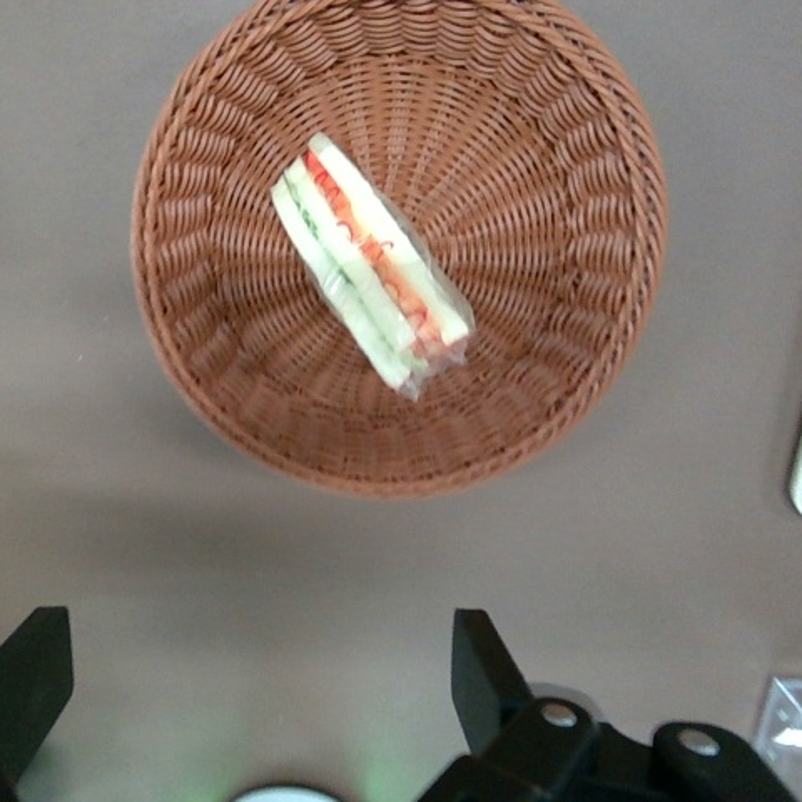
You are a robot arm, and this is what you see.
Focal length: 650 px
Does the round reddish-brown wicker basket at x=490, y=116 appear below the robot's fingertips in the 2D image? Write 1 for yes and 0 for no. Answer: 0
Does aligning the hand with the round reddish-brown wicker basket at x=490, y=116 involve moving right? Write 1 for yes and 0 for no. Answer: 1
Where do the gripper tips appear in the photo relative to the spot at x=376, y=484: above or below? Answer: below
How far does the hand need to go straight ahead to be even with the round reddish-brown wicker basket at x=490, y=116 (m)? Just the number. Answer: 0.234
